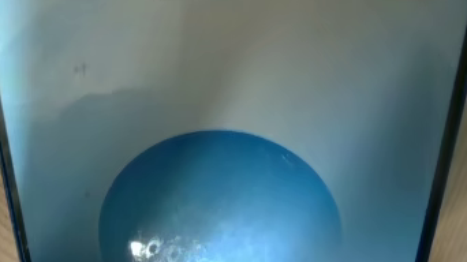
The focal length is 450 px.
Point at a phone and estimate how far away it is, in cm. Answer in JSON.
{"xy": [228, 75], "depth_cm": 6.9}
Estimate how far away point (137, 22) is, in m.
0.067
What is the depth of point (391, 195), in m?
0.076
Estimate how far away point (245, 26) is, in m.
0.066
